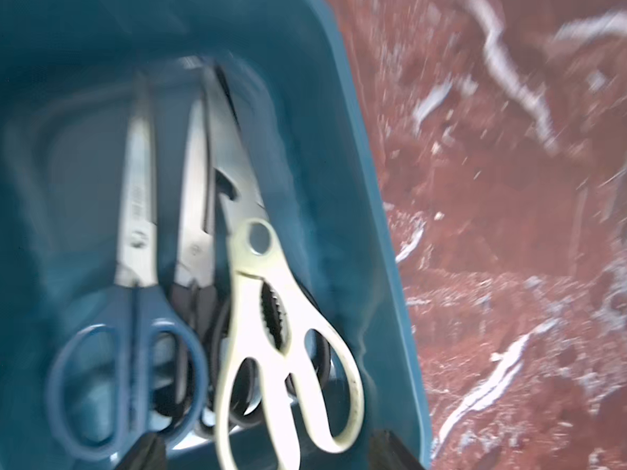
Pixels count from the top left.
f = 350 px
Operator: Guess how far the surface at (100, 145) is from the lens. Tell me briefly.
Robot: Along the camera's viewing axis, the surface at (100, 145) is 16.5 centimeters out.
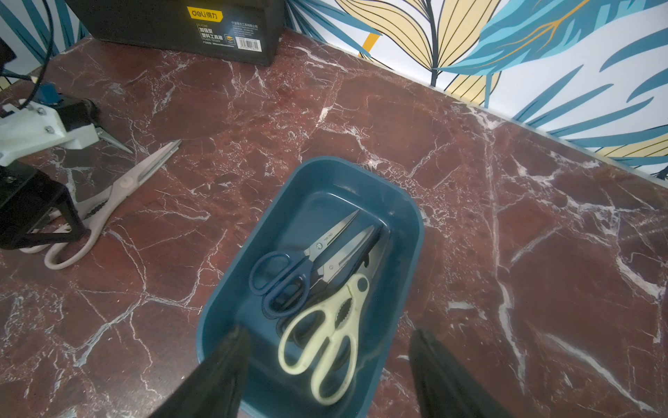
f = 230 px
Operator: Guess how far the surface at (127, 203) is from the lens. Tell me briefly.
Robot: Along the camera's viewing axis, the surface at (127, 203) is 31.5 centimeters out.
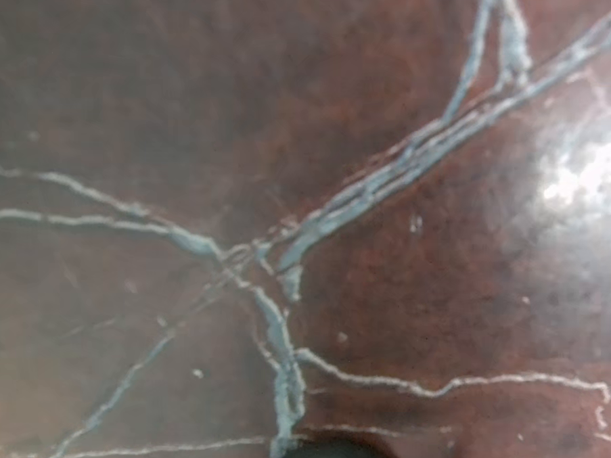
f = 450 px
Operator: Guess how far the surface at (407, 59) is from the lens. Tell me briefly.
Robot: Along the camera's viewing axis, the surface at (407, 59) is 5.9 centimeters out.
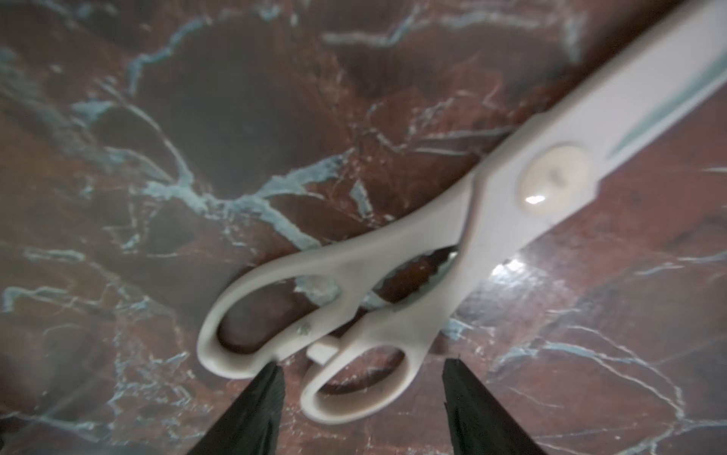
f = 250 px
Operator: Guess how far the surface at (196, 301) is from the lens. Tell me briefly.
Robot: Along the camera's viewing axis, the surface at (196, 301) is 9.1 centimeters out.
